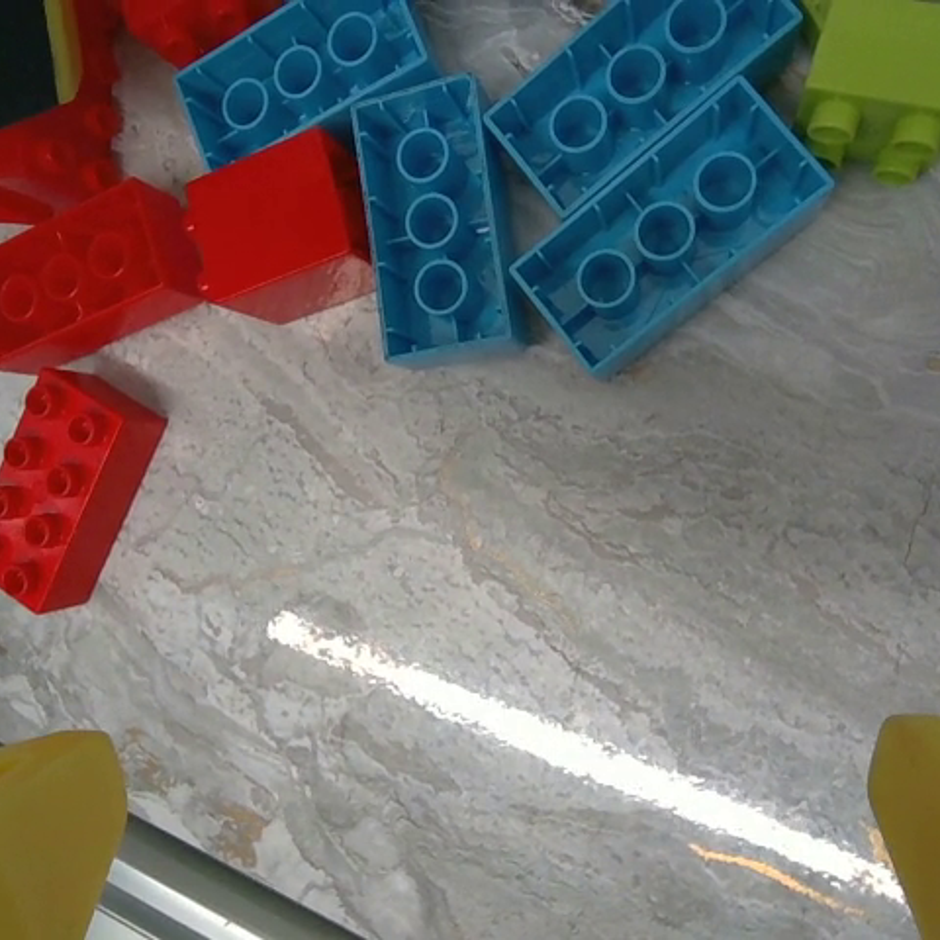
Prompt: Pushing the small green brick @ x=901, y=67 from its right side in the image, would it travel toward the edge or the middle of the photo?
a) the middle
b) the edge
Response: a

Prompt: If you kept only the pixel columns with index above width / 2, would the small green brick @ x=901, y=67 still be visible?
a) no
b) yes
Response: b

